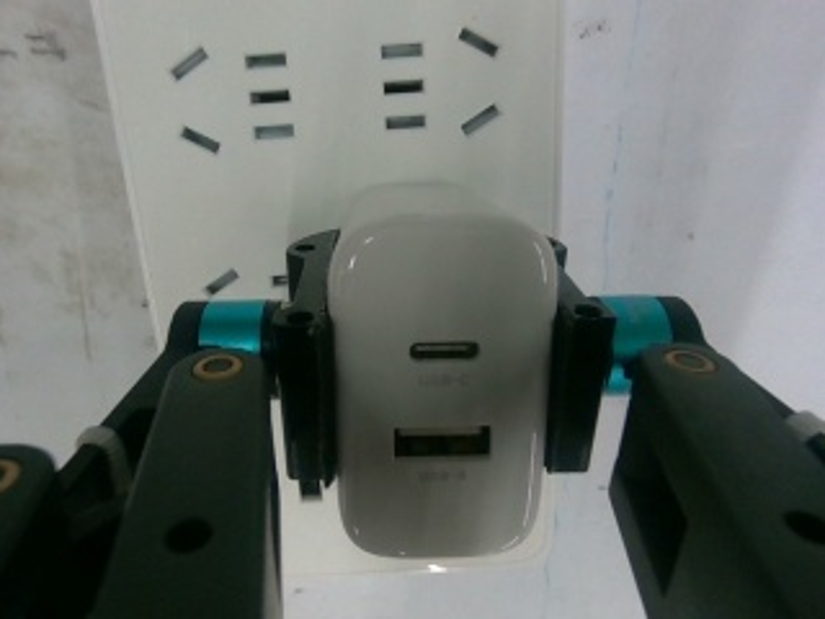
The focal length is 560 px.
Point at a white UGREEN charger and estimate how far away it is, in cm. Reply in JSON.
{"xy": [442, 277], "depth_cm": 7.8}
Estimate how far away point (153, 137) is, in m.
0.107
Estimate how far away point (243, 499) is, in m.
0.051
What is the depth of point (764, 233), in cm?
14.2
